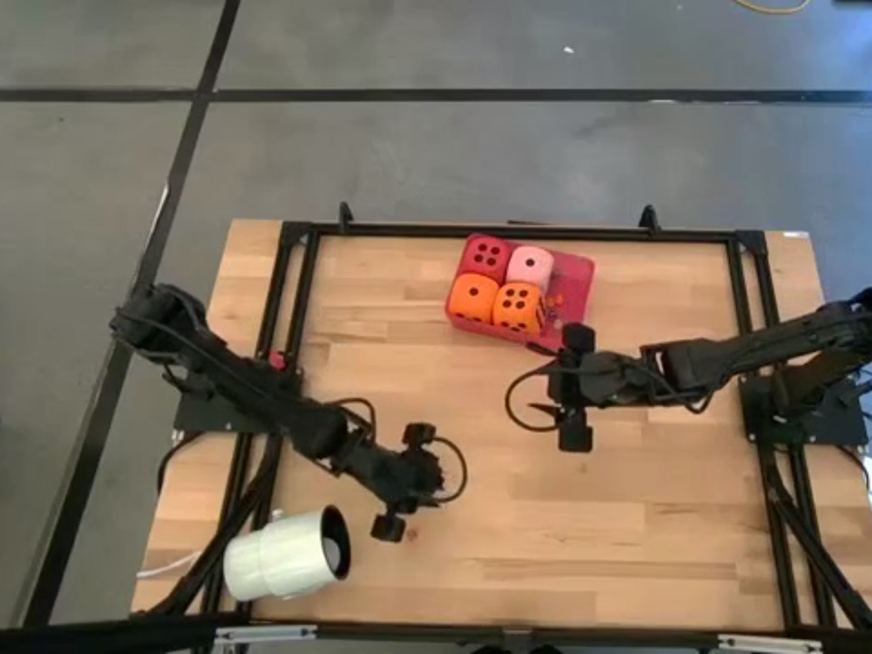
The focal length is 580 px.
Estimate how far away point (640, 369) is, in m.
0.723
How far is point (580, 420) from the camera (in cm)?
83.8
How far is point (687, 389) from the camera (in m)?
0.728
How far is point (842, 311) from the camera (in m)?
0.665
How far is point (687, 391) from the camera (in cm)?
73.4
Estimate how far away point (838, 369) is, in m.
0.791
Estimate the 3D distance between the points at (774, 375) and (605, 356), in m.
0.370
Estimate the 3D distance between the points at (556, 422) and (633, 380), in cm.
16.0
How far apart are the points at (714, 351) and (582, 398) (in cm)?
18.4
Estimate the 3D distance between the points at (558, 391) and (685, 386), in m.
0.164
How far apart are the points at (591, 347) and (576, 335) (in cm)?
3.7
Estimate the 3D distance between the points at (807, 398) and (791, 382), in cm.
3.3
